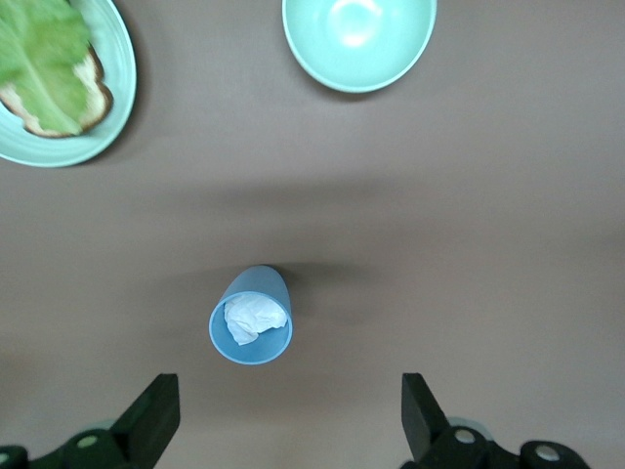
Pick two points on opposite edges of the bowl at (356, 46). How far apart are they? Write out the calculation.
Real size ≈ 12.2 cm
Opposite edges: (289, 46), (425, 46)
Size in the image = 425 − 289 = 136 px
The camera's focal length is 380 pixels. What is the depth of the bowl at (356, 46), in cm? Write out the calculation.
Depth = focal length × real size / size in the image = 380 × 12.2 / 136 = 34.1 cm
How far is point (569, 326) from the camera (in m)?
0.497
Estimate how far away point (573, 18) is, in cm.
38.6
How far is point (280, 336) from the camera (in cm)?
39.3
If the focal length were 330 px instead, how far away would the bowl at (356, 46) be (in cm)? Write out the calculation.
Depth = focal length × real size / size in the image = 330 × 12.2 / 136 = 29.6 cm
